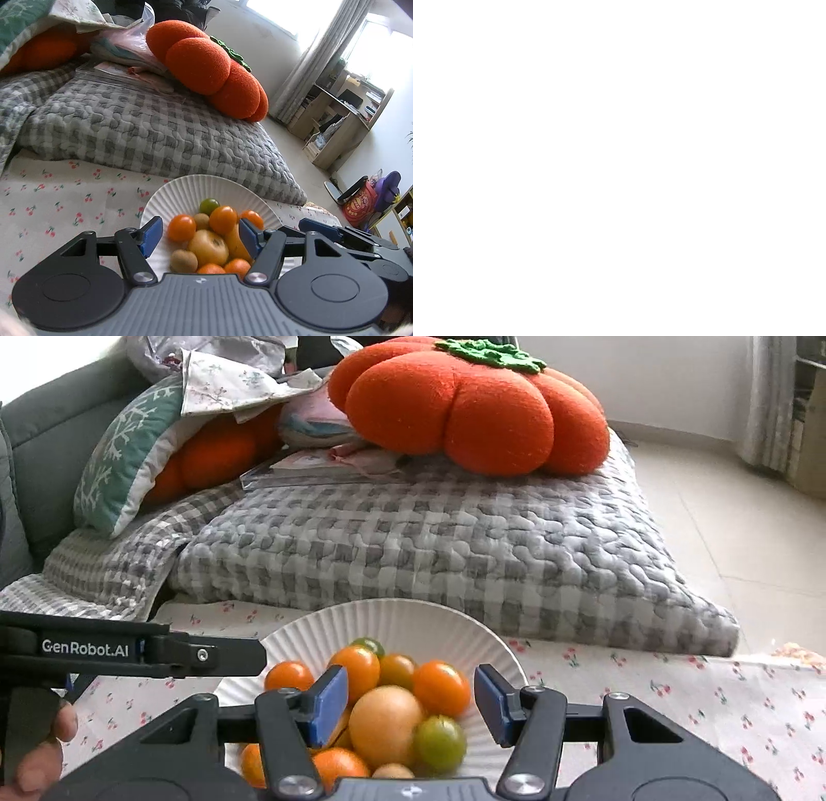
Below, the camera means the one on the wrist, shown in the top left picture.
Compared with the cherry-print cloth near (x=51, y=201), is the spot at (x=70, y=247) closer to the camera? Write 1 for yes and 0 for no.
1
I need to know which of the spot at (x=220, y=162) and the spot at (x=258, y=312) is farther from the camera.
the spot at (x=220, y=162)
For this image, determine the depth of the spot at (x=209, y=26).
about 1619 millimeters
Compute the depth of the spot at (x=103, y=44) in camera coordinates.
about 347 millimeters
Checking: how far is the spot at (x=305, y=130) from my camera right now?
about 2127 millimeters
